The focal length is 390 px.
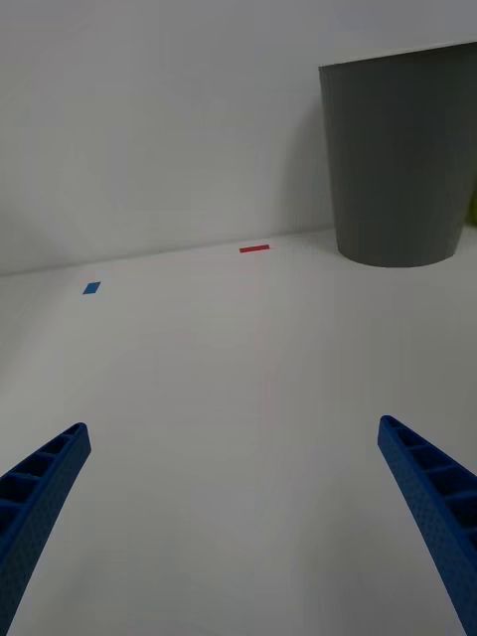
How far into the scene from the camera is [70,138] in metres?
0.56

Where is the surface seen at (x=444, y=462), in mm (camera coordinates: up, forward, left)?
(-44, 121, -65)

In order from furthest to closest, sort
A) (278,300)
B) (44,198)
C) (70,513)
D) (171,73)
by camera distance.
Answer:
1. (44,198)
2. (171,73)
3. (278,300)
4. (70,513)

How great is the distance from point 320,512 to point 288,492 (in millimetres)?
23

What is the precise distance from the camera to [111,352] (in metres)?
0.41

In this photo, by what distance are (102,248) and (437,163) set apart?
493mm

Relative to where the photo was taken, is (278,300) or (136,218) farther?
(136,218)

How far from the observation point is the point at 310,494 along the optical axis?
0.787 feet

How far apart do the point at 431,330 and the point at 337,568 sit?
0.811ft

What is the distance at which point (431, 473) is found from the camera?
4.56 inches

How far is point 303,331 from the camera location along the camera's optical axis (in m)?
0.40

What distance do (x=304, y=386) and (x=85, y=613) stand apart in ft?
0.69

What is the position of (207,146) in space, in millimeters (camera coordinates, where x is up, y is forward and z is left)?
(254, 570, 44)

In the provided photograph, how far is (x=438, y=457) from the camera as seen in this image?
0.12 meters

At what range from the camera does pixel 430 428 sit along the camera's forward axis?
0.27 meters

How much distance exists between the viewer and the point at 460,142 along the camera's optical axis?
407 millimetres

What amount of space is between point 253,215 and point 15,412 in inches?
17.55

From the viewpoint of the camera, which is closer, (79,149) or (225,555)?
(225,555)

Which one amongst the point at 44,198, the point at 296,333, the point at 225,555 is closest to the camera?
the point at 225,555

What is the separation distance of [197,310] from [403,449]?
35.5cm

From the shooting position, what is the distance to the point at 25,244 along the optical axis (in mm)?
629

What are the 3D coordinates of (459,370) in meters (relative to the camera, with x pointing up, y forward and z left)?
(-0.041, 0.318, -0.183)
